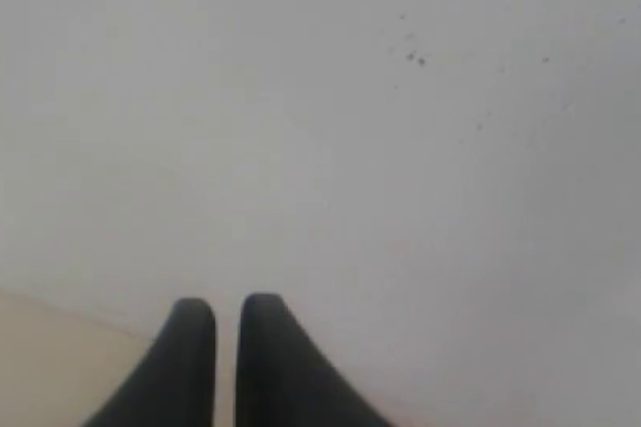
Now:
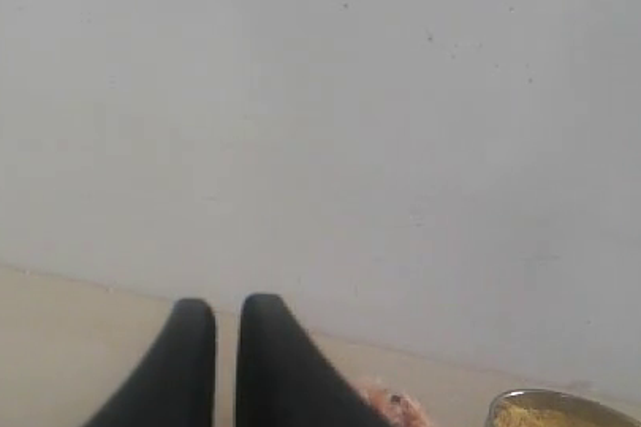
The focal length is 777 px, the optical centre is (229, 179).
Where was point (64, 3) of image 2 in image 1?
[119, 63]
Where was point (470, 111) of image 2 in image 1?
[516, 203]
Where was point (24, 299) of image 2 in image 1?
[55, 346]
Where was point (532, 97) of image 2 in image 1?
[581, 195]
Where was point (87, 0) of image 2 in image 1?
[142, 62]
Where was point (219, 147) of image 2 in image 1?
[258, 214]
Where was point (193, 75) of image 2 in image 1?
[239, 142]
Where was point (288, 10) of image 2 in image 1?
[339, 88]
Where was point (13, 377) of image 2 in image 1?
out of view
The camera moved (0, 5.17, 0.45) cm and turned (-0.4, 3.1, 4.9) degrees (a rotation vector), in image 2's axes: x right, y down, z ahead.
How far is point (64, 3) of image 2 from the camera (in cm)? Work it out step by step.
Match in image 1: (119, 63)
Lens distortion: small
Without the rotation = (119, 63) rotated by (0.4, -3.1, -4.9) degrees = (66, 68)
Disparity in y = 68 - 3 = 65 px
Pixels from centre = 68 - 179 = -111 px
Depth = (focal length · move down - pixels from centre · move ahead) / disparity = (777 · 5.17 - (-111) · 0.45) / 65 = (4017.09 - (-49.95)) / 65 = 4067.04 / 65 = 62.6 cm
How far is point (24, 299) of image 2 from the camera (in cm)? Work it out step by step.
Match in image 1: (55, 346)
Lens distortion: small
Without the rotation = (55, 346) rotated by (0.4, -3.1, -4.9) degrees = (26, 359)
Disparity in y = 359 - 299 = 60 px
Pixels from centre = 359 - 179 = 180 px
Depth = (focal length · move down - pixels from centre · move ahead) / disparity = (777 · 5.17 - 180 · 0.45) / 60 = (4017.09 - 81) / 60 = 3936.09 / 60 = 65.6 cm
